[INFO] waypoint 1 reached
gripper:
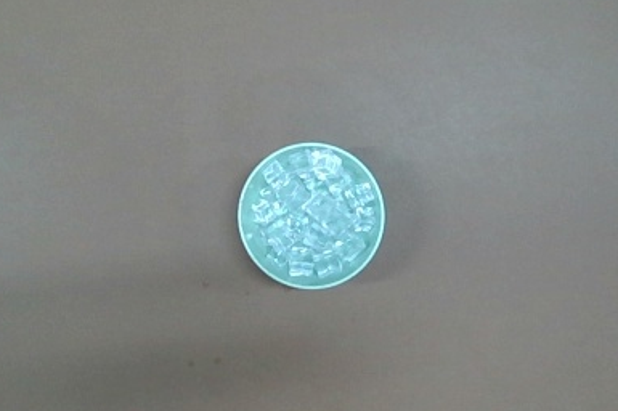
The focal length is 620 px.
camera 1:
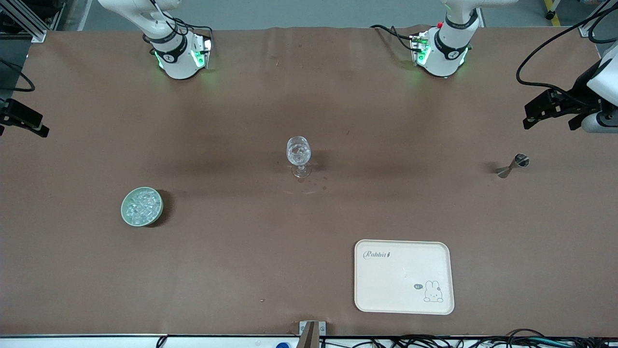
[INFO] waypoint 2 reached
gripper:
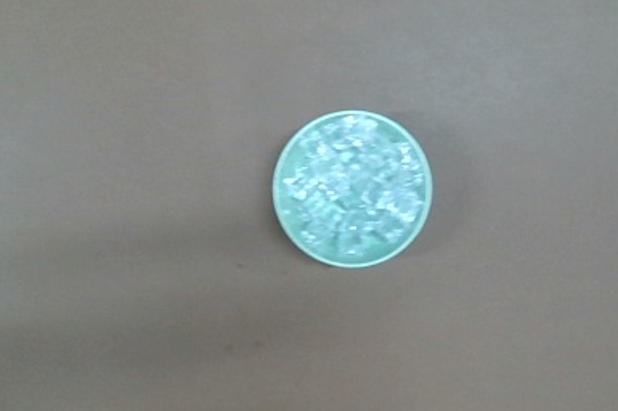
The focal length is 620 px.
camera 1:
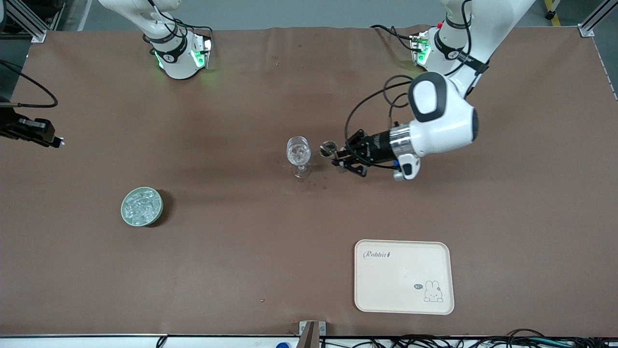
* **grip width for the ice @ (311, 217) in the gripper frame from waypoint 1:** 117 millimetres
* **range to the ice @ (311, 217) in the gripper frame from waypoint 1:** 584 millimetres
